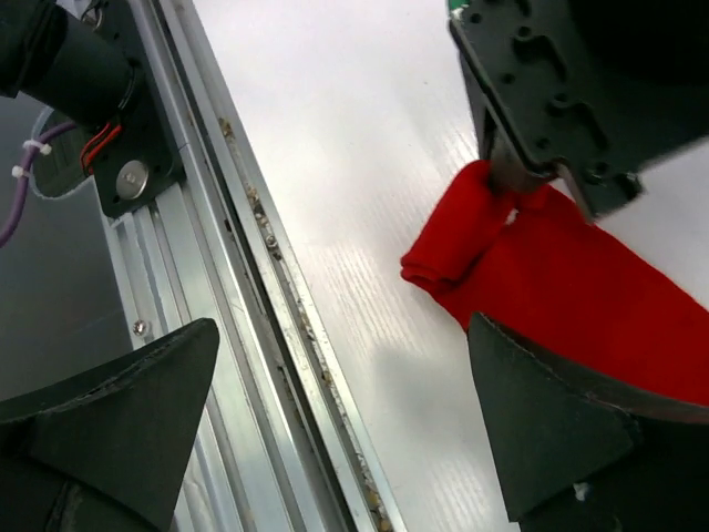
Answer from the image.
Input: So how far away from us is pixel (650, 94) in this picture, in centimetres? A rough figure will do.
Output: 10 centimetres
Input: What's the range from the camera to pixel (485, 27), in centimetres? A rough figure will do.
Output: 12 centimetres
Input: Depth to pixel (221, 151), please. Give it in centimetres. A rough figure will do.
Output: 30 centimetres
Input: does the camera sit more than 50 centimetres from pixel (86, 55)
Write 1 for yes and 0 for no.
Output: 0
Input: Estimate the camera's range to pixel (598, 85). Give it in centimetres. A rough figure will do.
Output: 11 centimetres
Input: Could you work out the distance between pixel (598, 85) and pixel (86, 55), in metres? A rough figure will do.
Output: 0.32 metres
